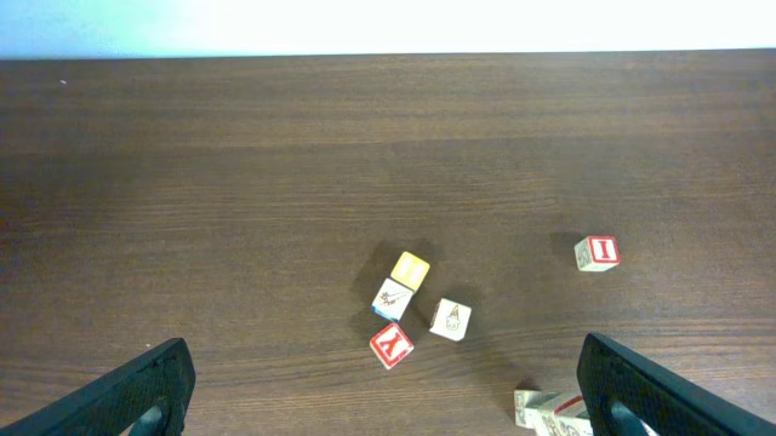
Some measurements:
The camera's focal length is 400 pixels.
- Give the straight-line distance between the red-lettered end block seen at (392, 345) and the tool tip. Answer in meters. Return JSON.
- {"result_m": 0.279}
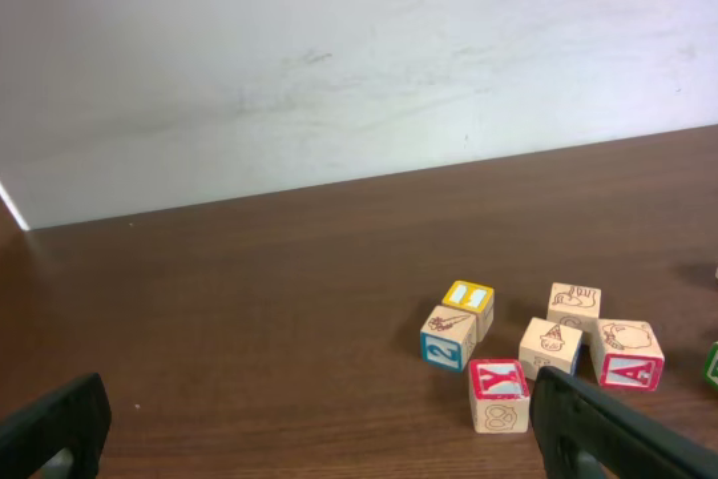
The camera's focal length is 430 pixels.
- Give the straight-line distance between the picture block seen at (468, 298) and the tool tip. Answer in meters. Return JSON.
- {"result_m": 0.248}
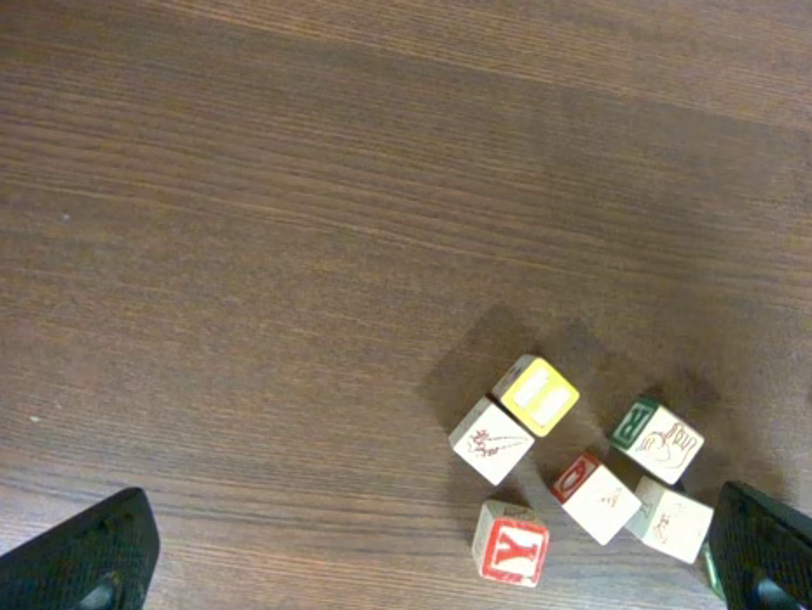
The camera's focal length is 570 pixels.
- Give the straight-line distance between the picture block seen at (535, 394) and the tool tip. Answer in meters. Return JSON.
- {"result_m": 0.197}
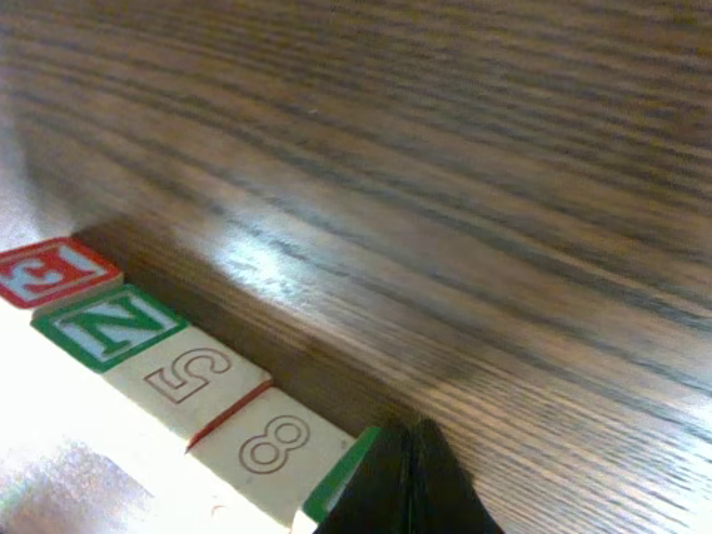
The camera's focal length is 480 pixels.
- Give the straight-line distance between the red-lettered end block and the tool tip. Answer in meters. Return JSON.
- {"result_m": 0.116}
